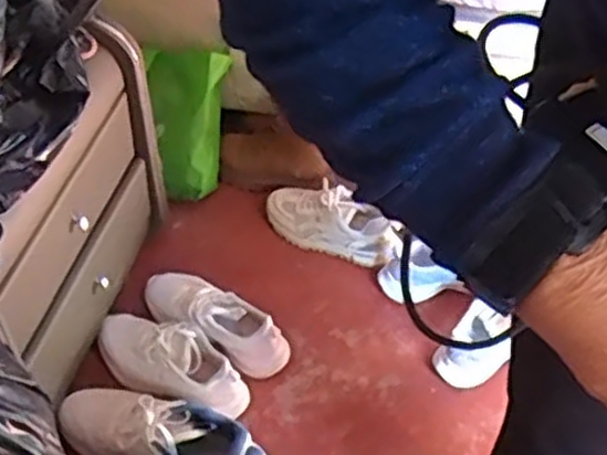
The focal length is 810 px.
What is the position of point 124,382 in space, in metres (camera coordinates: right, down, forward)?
(-0.259, 0.225, 1.163)

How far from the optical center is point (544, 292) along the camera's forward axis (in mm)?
307

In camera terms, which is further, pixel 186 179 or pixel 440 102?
pixel 186 179

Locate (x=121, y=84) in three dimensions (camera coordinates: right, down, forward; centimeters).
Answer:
(-25.1, -19.7, 110.6)

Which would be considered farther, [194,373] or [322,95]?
[194,373]

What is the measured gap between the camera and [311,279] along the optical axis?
1.335 metres

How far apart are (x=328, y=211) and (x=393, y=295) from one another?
0.561ft

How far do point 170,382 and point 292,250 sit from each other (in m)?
0.343

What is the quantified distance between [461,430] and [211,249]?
0.508 m

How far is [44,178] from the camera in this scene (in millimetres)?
963

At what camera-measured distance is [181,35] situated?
1.367m

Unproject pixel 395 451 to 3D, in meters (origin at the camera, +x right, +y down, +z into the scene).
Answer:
(0.130, 0.318, 1.149)

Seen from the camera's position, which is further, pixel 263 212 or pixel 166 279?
pixel 263 212

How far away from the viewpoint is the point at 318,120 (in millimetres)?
316

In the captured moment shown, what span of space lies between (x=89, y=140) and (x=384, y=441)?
58.7 centimetres

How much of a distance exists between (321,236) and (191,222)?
0.234 m

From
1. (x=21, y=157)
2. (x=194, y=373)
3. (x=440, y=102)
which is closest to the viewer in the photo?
(x=440, y=102)

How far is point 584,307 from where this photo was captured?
302mm

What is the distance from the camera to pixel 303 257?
4.484 feet

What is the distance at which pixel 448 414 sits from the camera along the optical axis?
1.182 metres

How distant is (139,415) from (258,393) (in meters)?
0.188

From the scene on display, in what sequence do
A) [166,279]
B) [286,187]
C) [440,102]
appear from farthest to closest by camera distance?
[286,187] → [166,279] → [440,102]

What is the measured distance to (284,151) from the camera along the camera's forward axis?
1.445 metres
